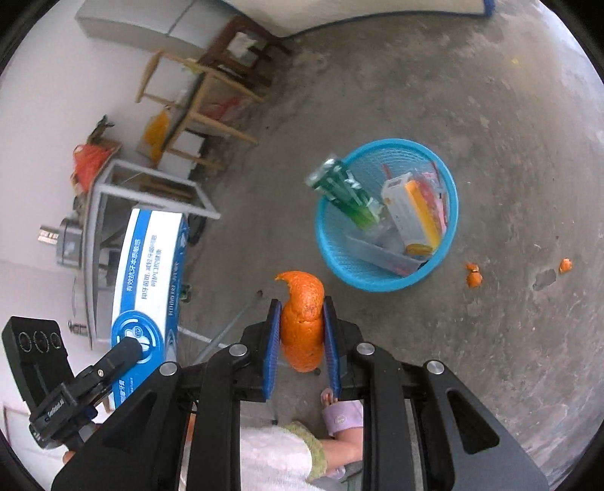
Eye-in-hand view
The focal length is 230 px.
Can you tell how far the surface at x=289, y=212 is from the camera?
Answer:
80.4 centimetres.
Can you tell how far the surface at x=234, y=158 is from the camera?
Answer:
120.7 centimetres.
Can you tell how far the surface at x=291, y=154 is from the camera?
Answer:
85.0 centimetres.
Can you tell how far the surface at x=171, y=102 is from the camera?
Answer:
103.6 centimetres.
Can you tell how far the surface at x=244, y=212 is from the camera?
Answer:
101.8 centimetres.
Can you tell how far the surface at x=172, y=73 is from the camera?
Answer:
144.1 centimetres.
